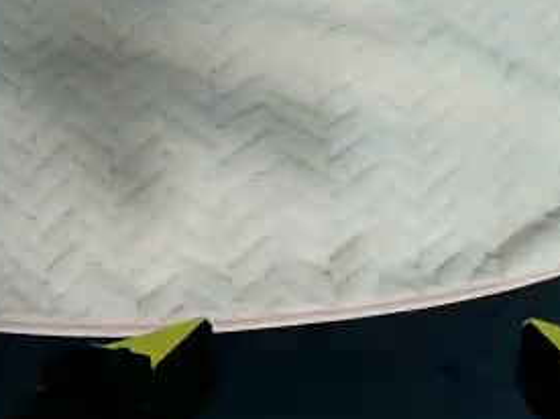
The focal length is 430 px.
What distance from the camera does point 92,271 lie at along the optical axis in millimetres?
202

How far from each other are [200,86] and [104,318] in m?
0.13

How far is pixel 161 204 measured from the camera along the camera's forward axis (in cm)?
20.4

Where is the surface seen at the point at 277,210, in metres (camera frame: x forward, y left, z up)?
(0.209, 0.001, 0.000)

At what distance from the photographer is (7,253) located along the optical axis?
198 mm

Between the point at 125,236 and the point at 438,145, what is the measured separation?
0.553 feet

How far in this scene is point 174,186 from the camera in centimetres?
20.4

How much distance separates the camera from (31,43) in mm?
196

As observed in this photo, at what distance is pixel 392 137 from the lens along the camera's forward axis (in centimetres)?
21.3

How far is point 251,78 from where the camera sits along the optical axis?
20.7 cm

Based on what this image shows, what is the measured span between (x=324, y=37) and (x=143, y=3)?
0.10 m

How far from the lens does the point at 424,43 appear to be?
0.702 ft

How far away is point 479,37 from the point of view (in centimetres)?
21.7

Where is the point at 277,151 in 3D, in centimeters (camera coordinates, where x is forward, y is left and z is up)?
(20.9, 0.1, 2.8)

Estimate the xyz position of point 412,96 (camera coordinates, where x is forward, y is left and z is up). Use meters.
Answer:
(0.214, -0.069, 0.060)

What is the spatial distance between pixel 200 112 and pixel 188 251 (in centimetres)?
6.7

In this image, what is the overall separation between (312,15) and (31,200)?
17.7 centimetres

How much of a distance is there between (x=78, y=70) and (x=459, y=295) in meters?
0.24
